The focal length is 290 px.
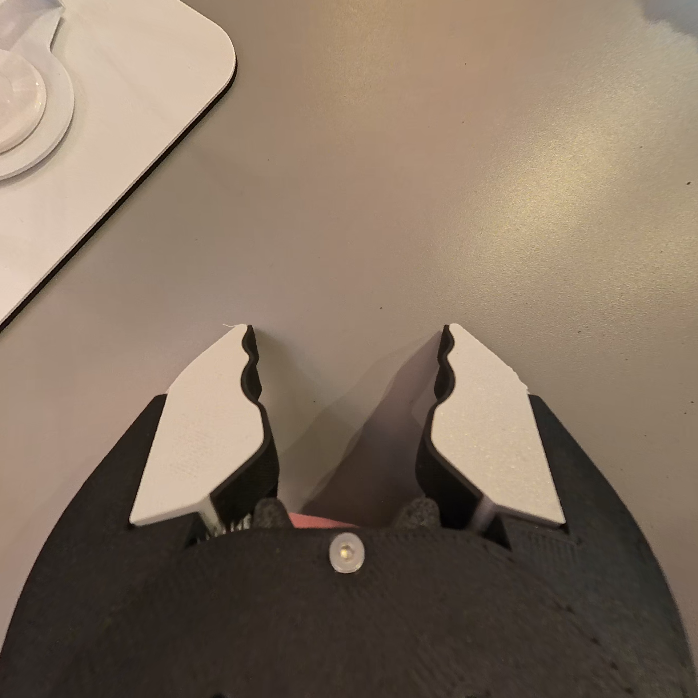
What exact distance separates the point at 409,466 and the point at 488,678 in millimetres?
97

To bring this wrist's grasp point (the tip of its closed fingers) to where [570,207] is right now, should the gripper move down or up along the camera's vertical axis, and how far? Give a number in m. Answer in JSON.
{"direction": "up", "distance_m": 0.063}

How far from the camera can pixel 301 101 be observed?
161 mm

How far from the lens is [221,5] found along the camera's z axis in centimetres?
17.1

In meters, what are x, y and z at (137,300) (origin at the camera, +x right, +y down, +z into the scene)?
(-0.104, -0.024, 0.144)

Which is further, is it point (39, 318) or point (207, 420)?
point (39, 318)

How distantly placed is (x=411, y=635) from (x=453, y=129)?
0.667ft

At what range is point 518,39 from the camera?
6.58 inches

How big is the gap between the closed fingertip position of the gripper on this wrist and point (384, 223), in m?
0.057

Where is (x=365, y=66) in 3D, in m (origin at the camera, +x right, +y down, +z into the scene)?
(0.010, -0.159, 0.165)

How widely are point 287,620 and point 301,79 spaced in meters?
0.225

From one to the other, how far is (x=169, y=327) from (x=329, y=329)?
0.078 meters

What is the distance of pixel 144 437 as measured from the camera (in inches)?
2.90

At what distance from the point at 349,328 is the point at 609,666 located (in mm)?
121

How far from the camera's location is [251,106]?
0.527ft

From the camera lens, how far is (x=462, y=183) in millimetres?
154

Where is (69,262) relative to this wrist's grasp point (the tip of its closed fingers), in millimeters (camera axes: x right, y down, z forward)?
(-140, -33, 4)

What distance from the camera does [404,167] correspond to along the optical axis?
0.155 meters

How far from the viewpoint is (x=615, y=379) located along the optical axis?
0.138 meters

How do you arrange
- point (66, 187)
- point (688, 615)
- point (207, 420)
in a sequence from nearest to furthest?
point (207, 420)
point (688, 615)
point (66, 187)

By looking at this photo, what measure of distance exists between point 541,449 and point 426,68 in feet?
0.672

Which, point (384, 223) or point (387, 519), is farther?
point (384, 223)

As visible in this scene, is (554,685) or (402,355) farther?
(402,355)

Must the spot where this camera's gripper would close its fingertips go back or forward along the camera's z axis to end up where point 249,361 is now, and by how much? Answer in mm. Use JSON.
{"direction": "back", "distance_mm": 43}

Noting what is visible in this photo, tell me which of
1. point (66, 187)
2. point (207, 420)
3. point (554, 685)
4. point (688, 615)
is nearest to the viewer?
point (554, 685)

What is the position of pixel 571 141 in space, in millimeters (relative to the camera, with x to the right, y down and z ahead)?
(120, -111, 157)

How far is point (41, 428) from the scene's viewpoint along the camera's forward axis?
0.442ft
